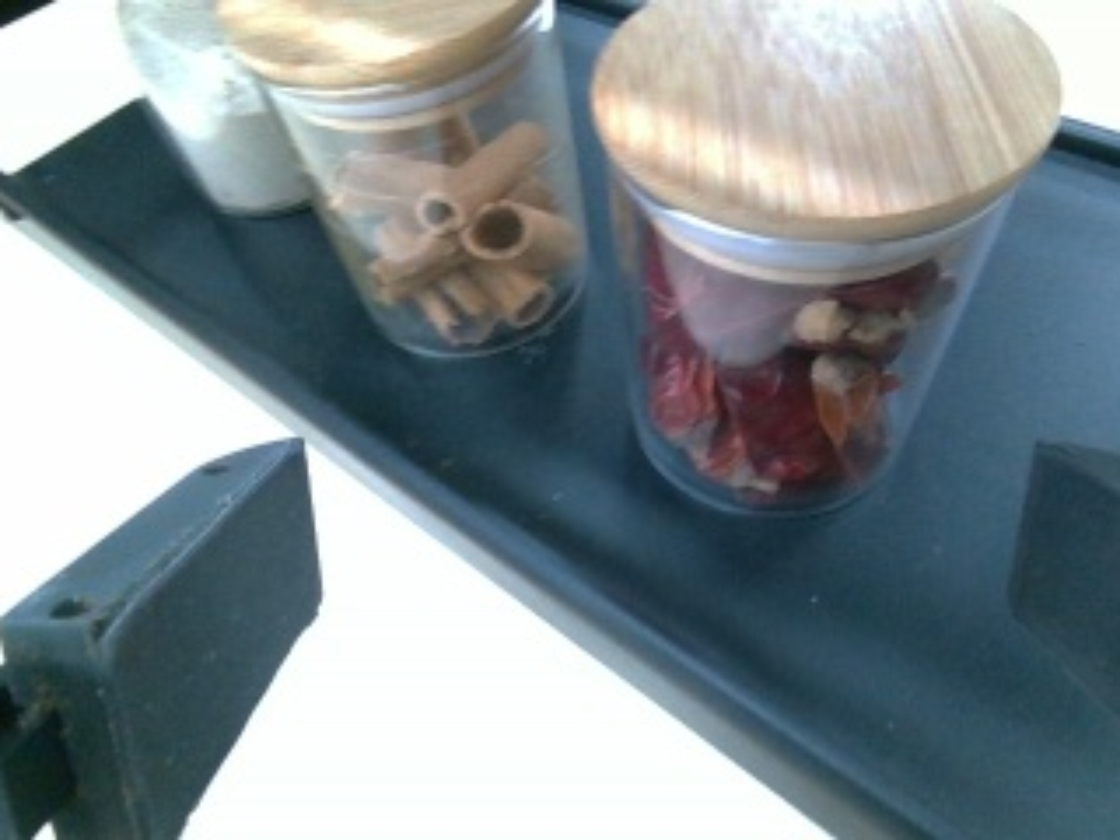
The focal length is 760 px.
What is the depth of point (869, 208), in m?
0.096
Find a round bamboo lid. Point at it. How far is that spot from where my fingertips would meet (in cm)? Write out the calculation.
Where the fingertips would meet: pixel (653, 463), depth ≈ 11.2 cm
Round bamboo lid: pixel (810, 117), depth ≈ 10.7 cm
Forward = object depth - fingertip depth = 10.7 - 11.2 = -0.5 cm
Right of the fingertips ≈ 2.2 cm
Down from the fingertips ≈ -4.9 cm
Total distance = √(forward² + right² + down²) = √((-0.5)² + 2.2² + (-4.9)²) = 5.4 cm
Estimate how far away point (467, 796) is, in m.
0.150
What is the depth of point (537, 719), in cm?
15.8
